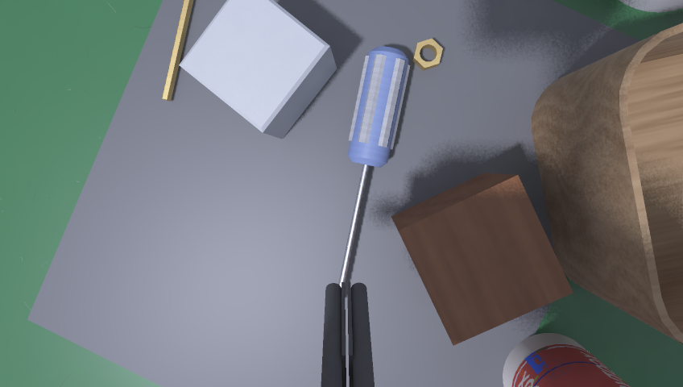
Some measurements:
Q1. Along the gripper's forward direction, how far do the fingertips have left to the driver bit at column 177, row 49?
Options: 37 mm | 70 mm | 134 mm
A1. 134 mm

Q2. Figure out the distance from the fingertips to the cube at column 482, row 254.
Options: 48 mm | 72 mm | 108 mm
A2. 72 mm

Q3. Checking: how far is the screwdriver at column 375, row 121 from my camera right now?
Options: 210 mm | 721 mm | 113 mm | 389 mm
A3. 210 mm

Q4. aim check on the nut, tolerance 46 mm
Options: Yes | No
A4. No

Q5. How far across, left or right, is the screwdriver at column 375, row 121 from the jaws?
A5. 14 mm to the right.

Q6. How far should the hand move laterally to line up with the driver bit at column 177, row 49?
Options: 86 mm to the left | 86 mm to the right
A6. 86 mm to the left

